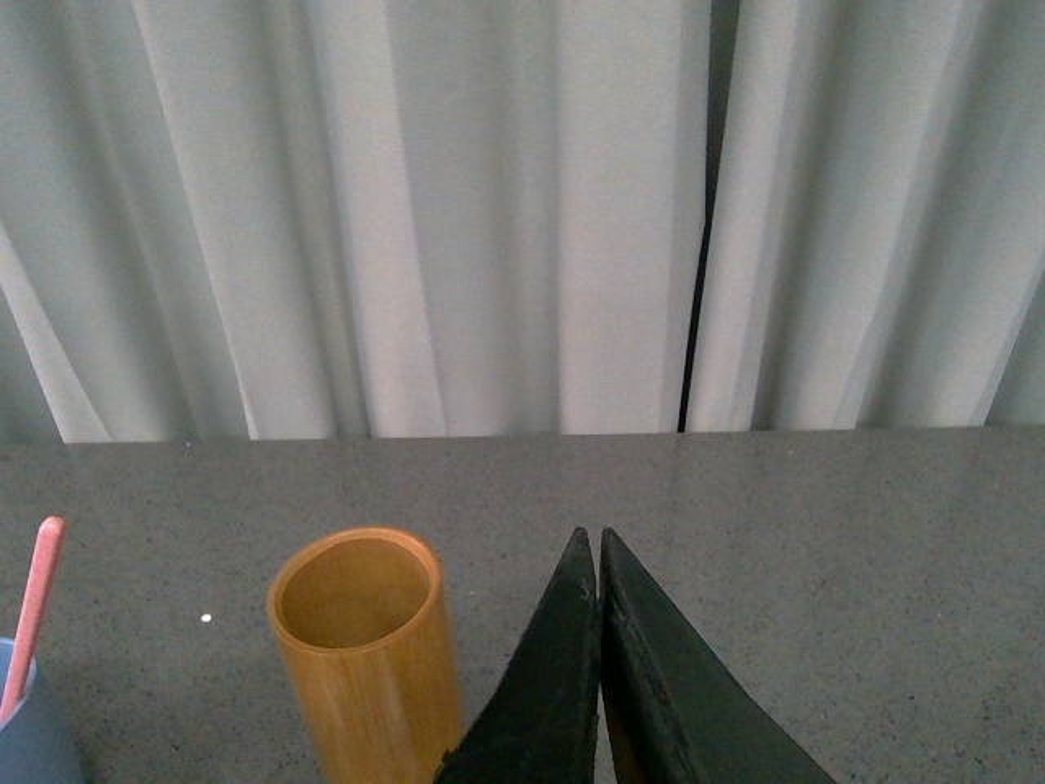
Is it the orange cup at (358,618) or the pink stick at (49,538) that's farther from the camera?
The orange cup.
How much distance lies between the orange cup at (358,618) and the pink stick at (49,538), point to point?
~6.5 in.
